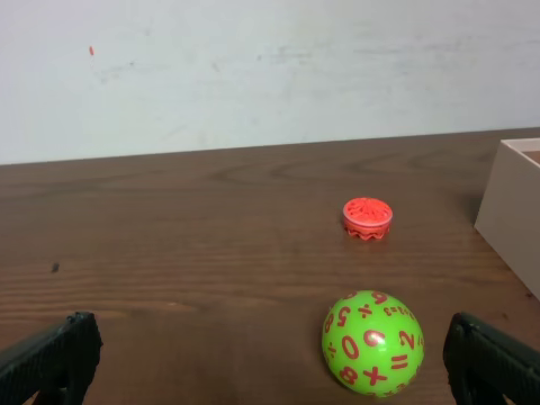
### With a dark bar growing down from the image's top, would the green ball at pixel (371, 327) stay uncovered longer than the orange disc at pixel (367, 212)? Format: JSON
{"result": "yes"}

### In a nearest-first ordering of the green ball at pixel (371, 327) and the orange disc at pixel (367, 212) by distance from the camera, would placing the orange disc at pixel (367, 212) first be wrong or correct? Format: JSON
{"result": "wrong"}

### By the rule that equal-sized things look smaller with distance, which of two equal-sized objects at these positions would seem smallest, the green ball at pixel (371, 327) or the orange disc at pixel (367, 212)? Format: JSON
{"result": "the orange disc"}

